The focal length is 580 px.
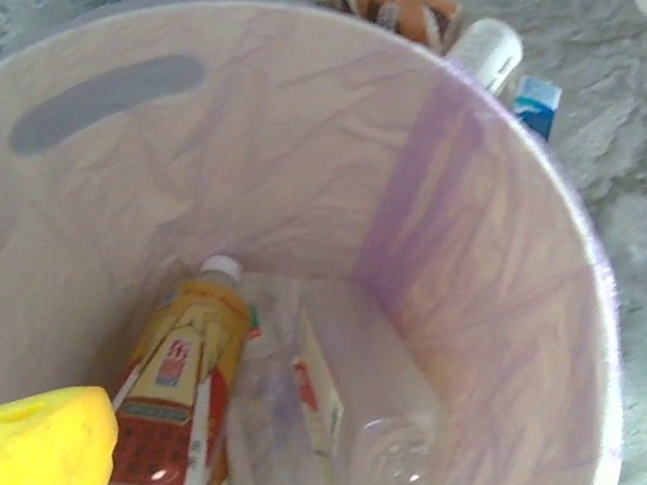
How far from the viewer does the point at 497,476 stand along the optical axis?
24.8 cm

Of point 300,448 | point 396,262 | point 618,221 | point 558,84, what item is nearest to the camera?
point 396,262

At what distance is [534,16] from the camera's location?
0.64 metres

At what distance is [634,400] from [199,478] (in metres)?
0.37

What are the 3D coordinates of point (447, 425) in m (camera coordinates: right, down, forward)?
(0.071, 0.104, 0.329)

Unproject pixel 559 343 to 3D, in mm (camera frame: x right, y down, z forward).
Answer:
(93, 40, 222)

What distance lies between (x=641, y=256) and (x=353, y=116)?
391 millimetres

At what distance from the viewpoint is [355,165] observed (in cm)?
32.4

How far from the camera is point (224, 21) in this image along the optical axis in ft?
0.80

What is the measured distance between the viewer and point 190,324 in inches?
14.92

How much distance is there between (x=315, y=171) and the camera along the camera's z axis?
342 millimetres

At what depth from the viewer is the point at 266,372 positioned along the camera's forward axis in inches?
18.40

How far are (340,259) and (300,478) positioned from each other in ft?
0.55

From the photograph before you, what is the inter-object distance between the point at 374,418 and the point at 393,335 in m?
0.09

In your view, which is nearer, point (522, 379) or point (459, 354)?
point (522, 379)

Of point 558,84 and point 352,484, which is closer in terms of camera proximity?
point 352,484

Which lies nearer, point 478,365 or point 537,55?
point 478,365

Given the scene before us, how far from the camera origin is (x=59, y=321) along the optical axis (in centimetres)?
33.9

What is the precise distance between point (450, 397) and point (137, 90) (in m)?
0.24

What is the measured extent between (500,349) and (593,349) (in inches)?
3.25

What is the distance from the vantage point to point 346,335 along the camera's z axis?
39.1cm

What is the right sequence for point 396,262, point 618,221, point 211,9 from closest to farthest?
point 211,9 < point 396,262 < point 618,221

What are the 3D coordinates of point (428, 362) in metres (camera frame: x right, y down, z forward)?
(0.070, 0.079, 0.382)
